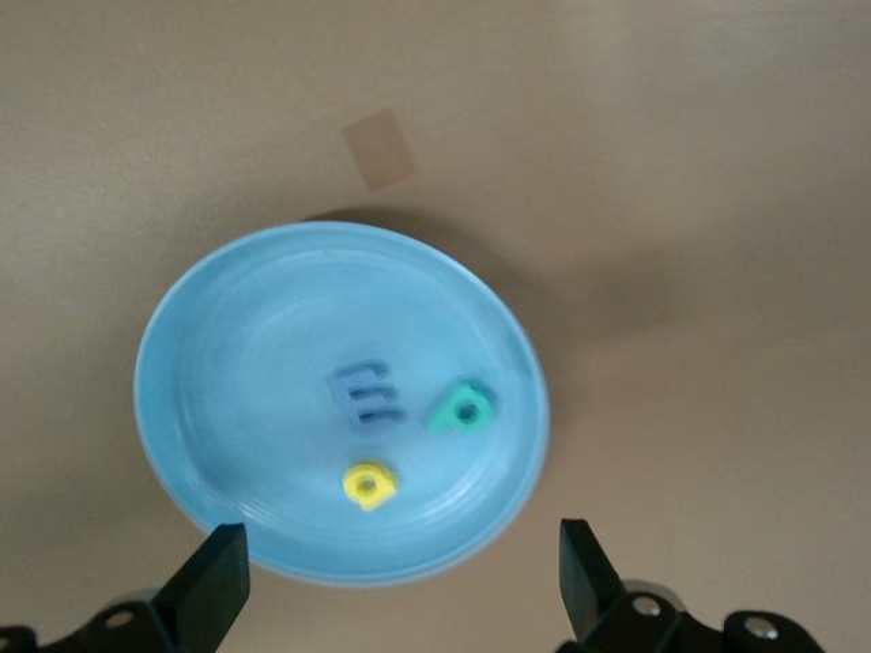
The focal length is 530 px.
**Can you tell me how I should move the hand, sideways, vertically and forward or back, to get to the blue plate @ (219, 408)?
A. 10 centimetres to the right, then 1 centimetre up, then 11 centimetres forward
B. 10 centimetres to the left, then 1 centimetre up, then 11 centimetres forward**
B

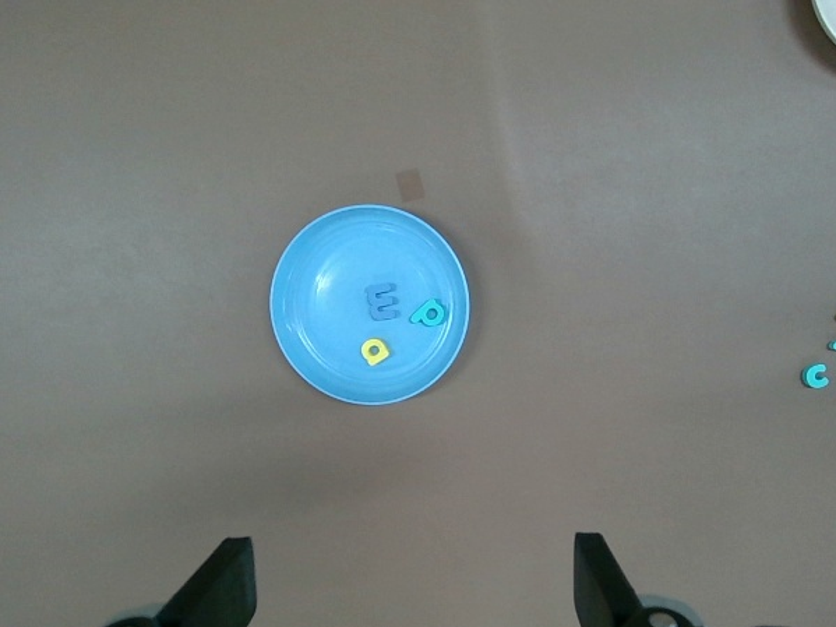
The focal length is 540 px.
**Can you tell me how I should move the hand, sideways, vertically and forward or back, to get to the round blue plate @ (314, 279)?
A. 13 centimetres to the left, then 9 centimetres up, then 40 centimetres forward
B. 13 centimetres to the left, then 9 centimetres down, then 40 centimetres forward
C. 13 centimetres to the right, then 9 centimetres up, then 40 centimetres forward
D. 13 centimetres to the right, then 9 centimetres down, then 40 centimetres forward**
A

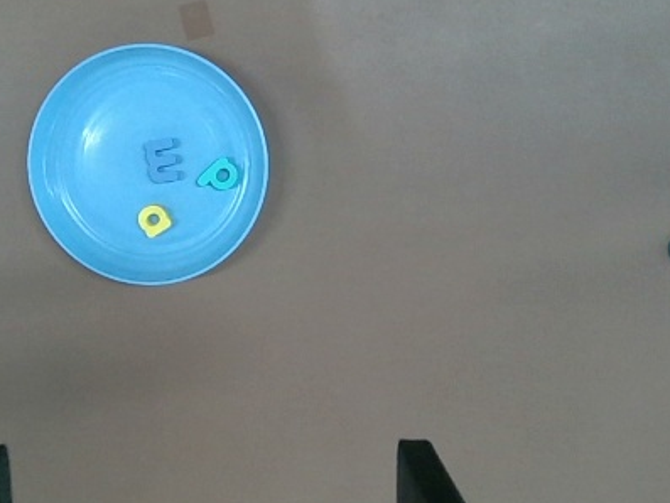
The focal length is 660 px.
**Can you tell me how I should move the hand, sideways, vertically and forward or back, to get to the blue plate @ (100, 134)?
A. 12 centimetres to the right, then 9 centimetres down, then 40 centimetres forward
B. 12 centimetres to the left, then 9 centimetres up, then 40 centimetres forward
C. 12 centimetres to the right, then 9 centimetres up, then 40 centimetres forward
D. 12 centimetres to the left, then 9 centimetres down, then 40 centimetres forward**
B

